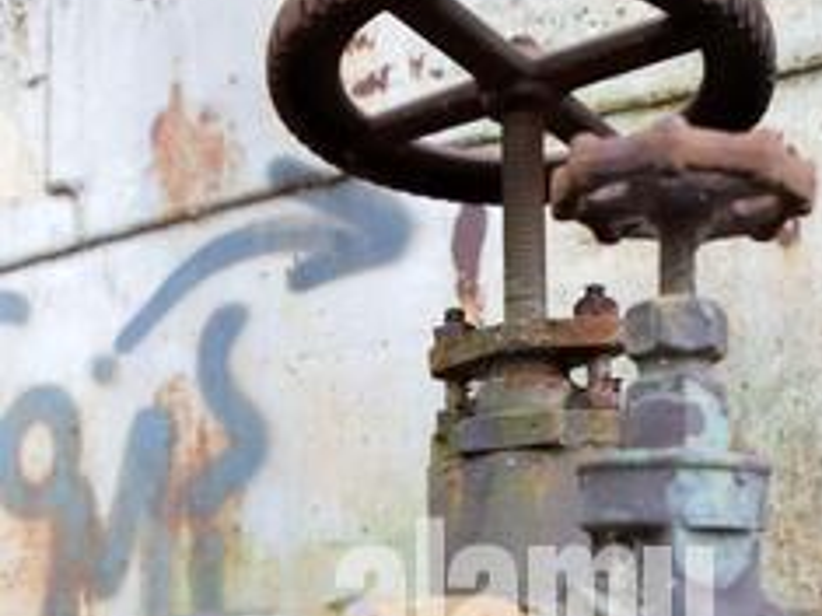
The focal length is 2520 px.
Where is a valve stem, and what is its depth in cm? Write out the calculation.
Position in the image: (522, 215)
Opposite edges: (522, 106), (526, 320)
Span in pixels = √((526 - 522)² + (320 - 106)²) = 214 px
True span ≈ 13.9 cm
Distance from the camera = focal length × true span / span in pixels = 2520 × 13.9 / 214 = 163.7 cm
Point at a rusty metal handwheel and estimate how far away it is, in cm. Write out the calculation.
Position in the image: (501, 61)
Opposite edges: (271, 71), (764, 12)
Span in pixels = √((764 - 271)² + (71 - 12)²) = 497 px
True span ≈ 32.1 cm
Distance from the camera = focal length × true span / span in pixels = 2520 × 32.1 / 497 = 162.8 cm
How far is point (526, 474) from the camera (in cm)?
160.4
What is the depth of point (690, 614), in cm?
135.6
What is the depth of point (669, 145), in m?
1.33
